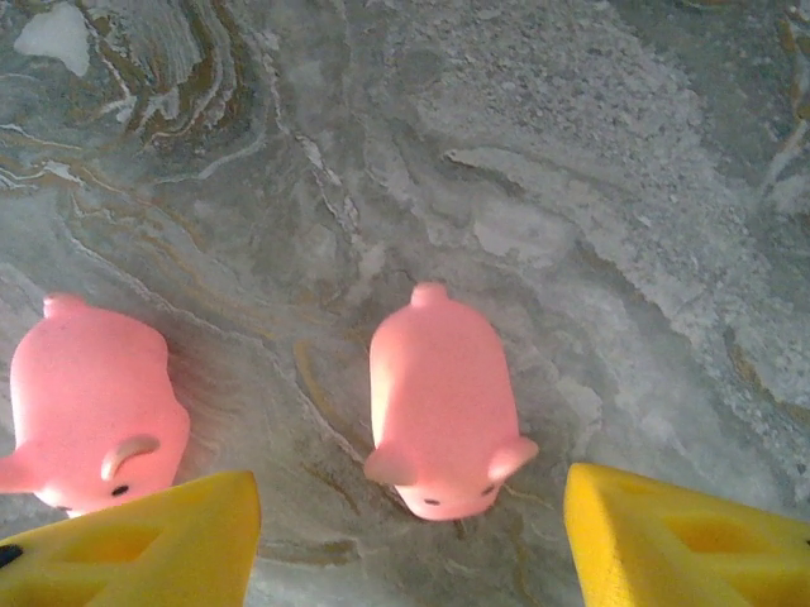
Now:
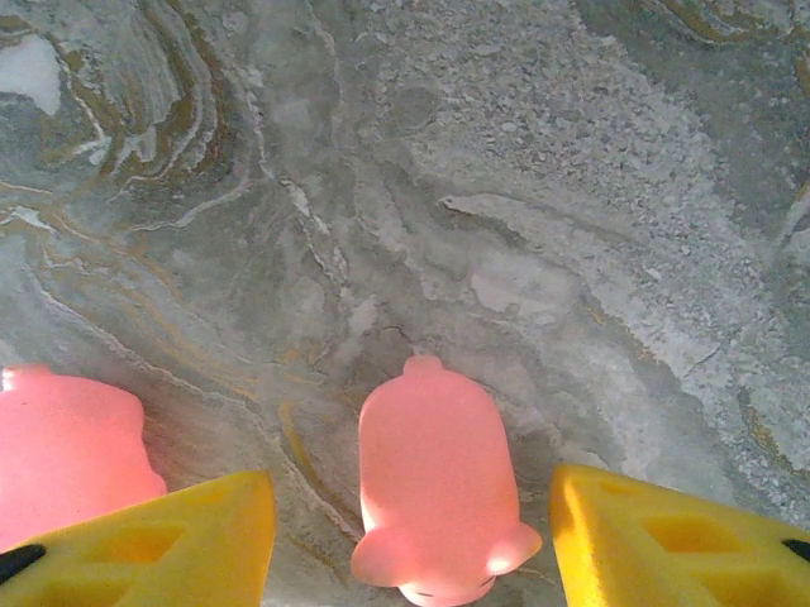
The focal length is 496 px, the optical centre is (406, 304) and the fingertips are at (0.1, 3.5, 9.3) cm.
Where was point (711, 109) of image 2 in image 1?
[698, 68]
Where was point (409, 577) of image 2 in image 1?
[417, 483]
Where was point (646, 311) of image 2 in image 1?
[637, 256]
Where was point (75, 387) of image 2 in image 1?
[106, 319]
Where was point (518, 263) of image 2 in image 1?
[517, 211]
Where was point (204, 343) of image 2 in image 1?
[224, 286]
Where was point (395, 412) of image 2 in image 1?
[404, 337]
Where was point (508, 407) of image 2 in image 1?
[508, 345]
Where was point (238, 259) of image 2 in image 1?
[256, 209]
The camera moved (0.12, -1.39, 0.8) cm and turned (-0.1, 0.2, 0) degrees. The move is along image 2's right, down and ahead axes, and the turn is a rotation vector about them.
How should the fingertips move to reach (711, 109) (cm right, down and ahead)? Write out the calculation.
Match in image 1: (698, 68)
Lens distortion: small
Corrected for the turn = (698, 68) rotated by (0.1, -0.2, 0) degrees = (696, 67)
Disparity in y = 67 − 109 = -42 px
Pixels from centre = 67 − 304 = -237 px
Depth = (focal length × move down − pixels from centre × move ahead) / disparity = (496 × (-1.39) − (-237) × 0.8) / (-42) = (-689.44 − (-189.6)) / (-42) = -499.84 / (-42) = 11.9 cm
Right of the camera = (x − centre x) × depth / focal length = (711 − 406) × 11.9 / 496 = 7.3 cm
Down from the camera = (y − centre y) × depth / focal length = (109 − 304) × 11.9 / 496 = -4.7 cm
Offset = (right, down, depth) − fingertips = (7.3, -4.7, 11.9) − (0.1, 3.5, 9.3) = (7.2, -8.2, 2.6) cm
Between the fingers? no
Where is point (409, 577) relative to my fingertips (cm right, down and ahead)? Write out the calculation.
Match in image 1: (417, 483)
Lens distortion: small
Corrected for the turn = (417, 483) rotated by (0.1, -0.2, 0) degrees = (415, 482)
Disparity in y = 482 − 577 = -95 px
Pixels from centre = 482 − 304 = 178 px
Depth = (focal length × move down − pixels from centre × move ahead) / disparity = (496 × (-1.39) − 178 × 0.8) / (-95) = (-689.44 − 142.4) / (-95) = -831.84 / (-95) = 8.8 cm
Right of the camera = (x − centre x) × depth / focal length = (409 − 406) × 8.8 / 496 = 0.1 cm
Down from the camera = (y − centre y) × depth / focal length = (577 − 304) × 8.8 / 496 = 4.8 cm
Offset = (right, down, depth) − fingertips = (0.1, 4.8, 8.8) − (0.1, 3.5, 9.3) = (0.0, 1.3, -0.5) cm
Between the fingers? yes
